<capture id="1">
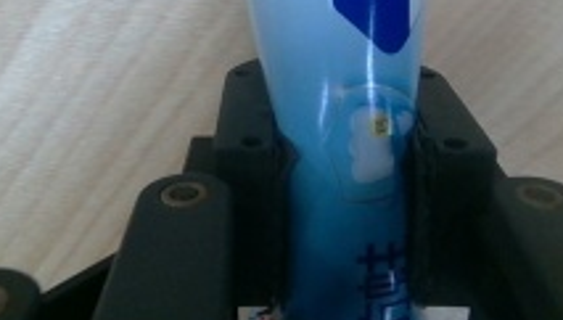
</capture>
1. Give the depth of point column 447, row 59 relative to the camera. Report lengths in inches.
4.6 inches.
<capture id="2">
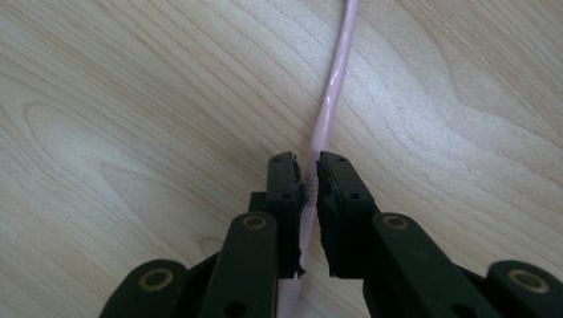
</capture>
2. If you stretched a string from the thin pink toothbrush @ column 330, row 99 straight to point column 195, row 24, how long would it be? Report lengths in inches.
2.6 inches.
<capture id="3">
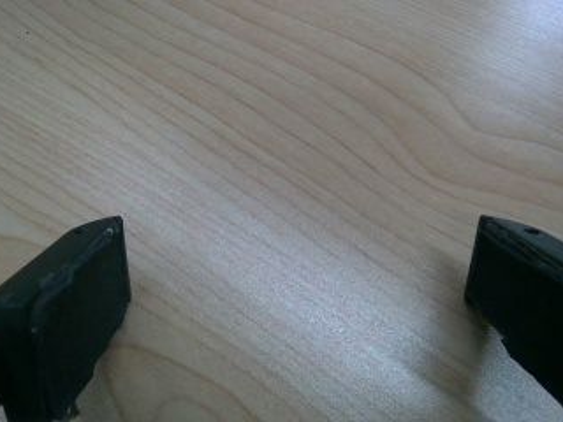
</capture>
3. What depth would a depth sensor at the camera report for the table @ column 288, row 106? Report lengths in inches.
5.1 inches.
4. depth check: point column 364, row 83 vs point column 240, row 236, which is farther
Point column 364, row 83.
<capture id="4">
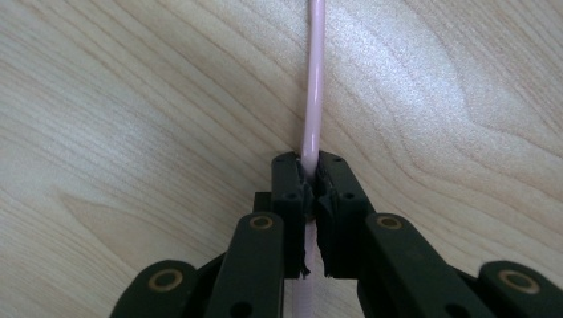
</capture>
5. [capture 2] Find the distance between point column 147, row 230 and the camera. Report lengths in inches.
5.3 inches.
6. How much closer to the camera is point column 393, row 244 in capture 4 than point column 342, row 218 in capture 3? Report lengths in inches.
2.0 inches.
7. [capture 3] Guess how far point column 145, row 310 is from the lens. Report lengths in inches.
3.8 inches.
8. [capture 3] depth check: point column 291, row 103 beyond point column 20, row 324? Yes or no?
Yes.
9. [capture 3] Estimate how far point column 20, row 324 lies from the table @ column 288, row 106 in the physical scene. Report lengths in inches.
4.0 inches.
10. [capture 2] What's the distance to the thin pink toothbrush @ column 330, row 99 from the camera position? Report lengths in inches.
4.8 inches.
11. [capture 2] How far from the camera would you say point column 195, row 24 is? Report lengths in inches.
4.8 inches.
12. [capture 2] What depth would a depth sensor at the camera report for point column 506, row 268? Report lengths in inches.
2.2 inches.
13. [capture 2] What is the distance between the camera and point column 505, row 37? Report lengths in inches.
4.6 inches.
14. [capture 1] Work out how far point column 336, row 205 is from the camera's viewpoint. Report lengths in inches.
3.2 inches.
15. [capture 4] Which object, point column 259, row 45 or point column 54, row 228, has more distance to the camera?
Point column 54, row 228.
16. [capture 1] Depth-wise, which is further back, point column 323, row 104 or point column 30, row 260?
Point column 30, row 260.
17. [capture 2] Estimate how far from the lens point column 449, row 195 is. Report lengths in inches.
5.0 inches.
